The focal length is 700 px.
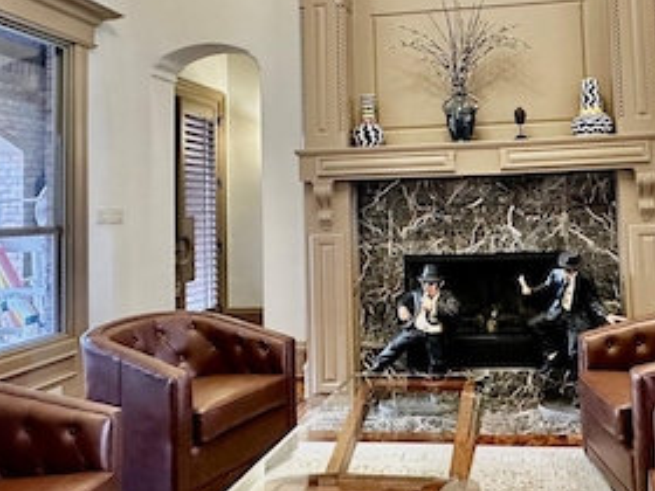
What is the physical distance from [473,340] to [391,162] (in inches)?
52.4

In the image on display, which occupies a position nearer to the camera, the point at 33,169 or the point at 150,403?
the point at 150,403

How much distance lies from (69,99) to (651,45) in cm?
396

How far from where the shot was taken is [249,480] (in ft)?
7.75

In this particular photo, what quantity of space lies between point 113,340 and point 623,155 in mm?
3135

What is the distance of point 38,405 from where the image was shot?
257 centimetres

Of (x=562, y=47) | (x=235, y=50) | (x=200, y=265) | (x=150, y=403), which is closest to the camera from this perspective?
(x=150, y=403)

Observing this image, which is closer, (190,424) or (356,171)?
(190,424)

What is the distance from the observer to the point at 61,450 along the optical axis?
252 centimetres

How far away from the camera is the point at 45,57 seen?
16.5ft

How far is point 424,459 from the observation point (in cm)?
317

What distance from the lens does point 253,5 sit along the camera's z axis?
538 centimetres

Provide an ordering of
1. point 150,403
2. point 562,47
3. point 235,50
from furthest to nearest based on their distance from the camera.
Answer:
point 235,50, point 562,47, point 150,403

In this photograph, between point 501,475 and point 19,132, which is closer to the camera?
point 501,475

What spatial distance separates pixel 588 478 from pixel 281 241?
2929 millimetres

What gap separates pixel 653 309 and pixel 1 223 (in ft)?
13.5

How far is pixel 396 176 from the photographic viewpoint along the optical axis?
476 cm

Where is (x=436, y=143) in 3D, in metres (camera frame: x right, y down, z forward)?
(0.77, -0.71, 4.73)

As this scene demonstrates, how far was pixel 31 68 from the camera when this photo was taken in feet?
16.0

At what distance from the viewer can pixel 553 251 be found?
4.65 m

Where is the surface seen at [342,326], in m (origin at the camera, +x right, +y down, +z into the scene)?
(0.14, 0.54, 5.02)

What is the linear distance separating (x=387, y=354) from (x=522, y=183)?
1.49m

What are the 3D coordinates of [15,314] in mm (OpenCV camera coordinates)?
(-1882, 391, 4802)
